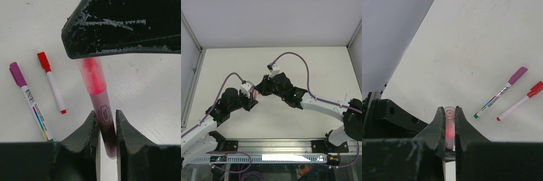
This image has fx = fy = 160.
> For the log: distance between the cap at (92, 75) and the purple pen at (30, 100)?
About 19.2 centimeters
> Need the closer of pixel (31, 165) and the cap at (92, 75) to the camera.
Pixel (31, 165)
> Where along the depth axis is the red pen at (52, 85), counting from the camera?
About 27.2 centimeters
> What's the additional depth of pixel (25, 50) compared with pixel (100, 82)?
About 18.7 centimeters
